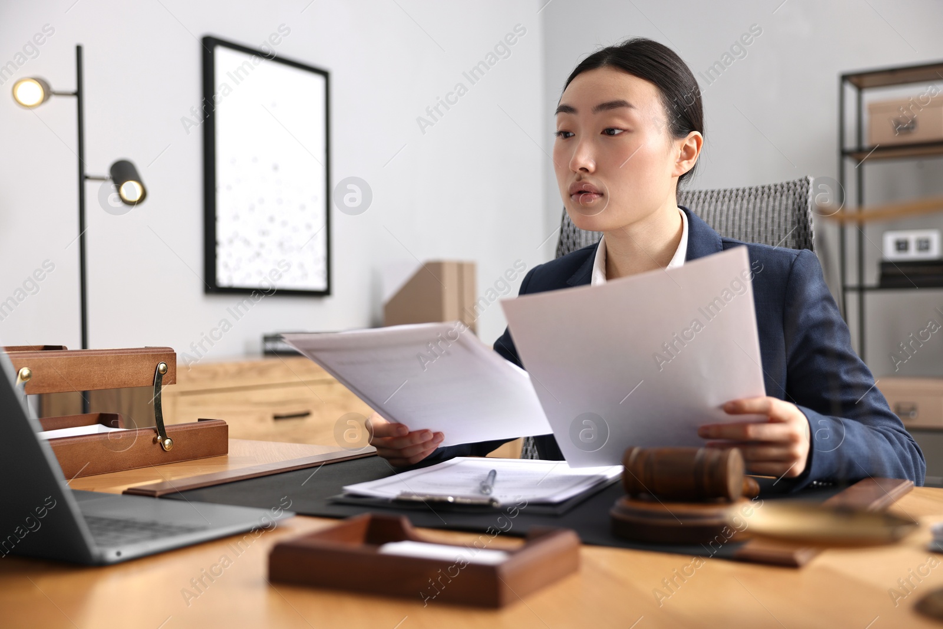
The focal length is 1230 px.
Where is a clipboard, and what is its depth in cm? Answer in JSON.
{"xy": [469, 503], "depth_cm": 113.7}
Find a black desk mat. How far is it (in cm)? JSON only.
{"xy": [442, 518], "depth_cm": 111.5}
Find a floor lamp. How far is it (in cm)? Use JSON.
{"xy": [118, 170], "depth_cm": 246.2}
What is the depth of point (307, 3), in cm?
339.9
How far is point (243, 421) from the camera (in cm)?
266.4
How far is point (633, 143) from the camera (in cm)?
164.8
